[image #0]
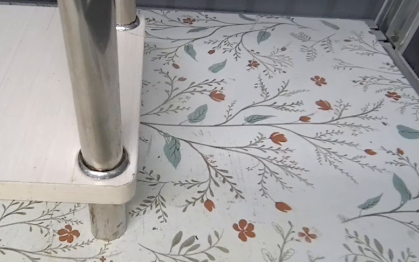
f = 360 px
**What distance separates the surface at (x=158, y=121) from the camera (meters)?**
The camera is separated from the surface at (x=158, y=121) by 0.340 metres.

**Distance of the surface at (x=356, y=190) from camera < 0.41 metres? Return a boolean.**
True

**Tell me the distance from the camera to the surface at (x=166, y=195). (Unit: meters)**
In camera coordinates, the surface at (x=166, y=195) has a depth of 0.280 metres.

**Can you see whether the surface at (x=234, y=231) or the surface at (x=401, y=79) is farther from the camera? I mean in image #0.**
Seen from the camera, of the surface at (x=234, y=231) and the surface at (x=401, y=79) the further one is the surface at (x=401, y=79).

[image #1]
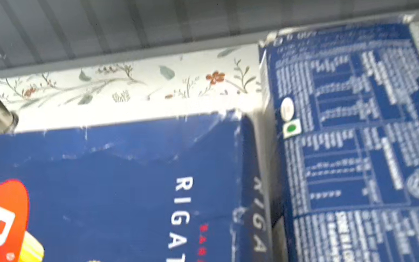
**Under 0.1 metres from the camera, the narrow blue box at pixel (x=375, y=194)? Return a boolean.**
False

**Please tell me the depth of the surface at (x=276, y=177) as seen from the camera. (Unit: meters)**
Seen from the camera, the surface at (x=276, y=177) lies at a depth of 0.171 metres.

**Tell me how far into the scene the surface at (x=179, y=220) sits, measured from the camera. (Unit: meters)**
The surface at (x=179, y=220) sits 0.112 metres from the camera.

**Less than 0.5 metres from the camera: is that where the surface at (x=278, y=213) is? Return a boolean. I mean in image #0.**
True

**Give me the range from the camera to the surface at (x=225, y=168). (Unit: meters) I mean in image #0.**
The depth of the surface at (x=225, y=168) is 0.311 metres.

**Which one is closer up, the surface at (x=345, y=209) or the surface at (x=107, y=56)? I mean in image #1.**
Out of the surface at (x=345, y=209) and the surface at (x=107, y=56), closest to the camera is the surface at (x=345, y=209).

